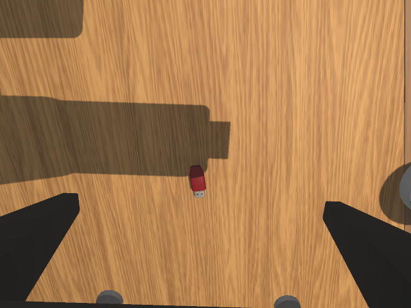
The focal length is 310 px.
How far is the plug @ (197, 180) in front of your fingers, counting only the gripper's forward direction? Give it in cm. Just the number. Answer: 11.6
